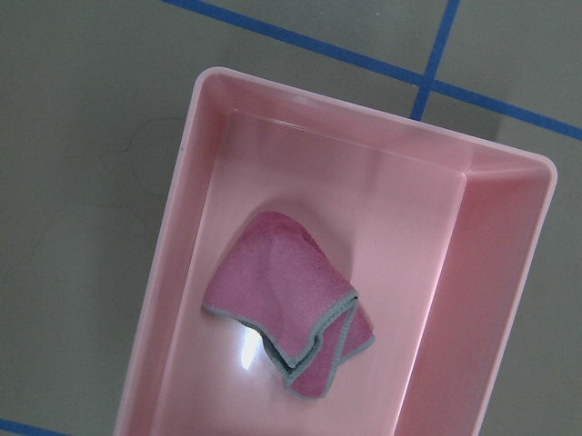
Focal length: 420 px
Question: Is pixel (9, 258) nearer than 30 centimeters to the camera or not?
A: Yes
B: No
Answer: B

Question: From this vantage point, how far off is pixel (344, 180)?
A: 61.9 centimeters
B: 37.0 centimeters
C: 103.6 centimeters
D: 173.3 centimeters
Answer: B

Question: i need the depth for pixel (86, 320)
A: 68.7 centimeters
B: 127.6 centimeters
C: 237.0 centimeters
D: 37.0 centimeters
Answer: D

Question: am i right that pixel (197, 334) is further from camera than pixel (303, 271)
A: No
B: Yes
Answer: B

Question: How far does pixel (487, 361) lie from the point of view of this shot?
A: 30.1 centimeters
B: 45.4 centimeters
C: 68.3 centimeters
D: 20.0 centimeters
Answer: A

Question: How far is pixel (209, 381) from where the picture was taken?
A: 38.0 centimeters
B: 95.0 centimeters
C: 150.3 centimeters
D: 60.1 centimeters
Answer: A

Question: Estimate, in the real 3D scene, the distance from pixel (9, 258) to pixel (209, 381).
A: 20.4 centimeters
B: 11.6 centimeters
Answer: A

Question: How far do you reckon pixel (487, 361) is from pixel (86, 320)?
A: 7.5 centimeters
B: 32.9 centimeters
C: 3.6 centimeters
D: 15.7 centimeters
Answer: B

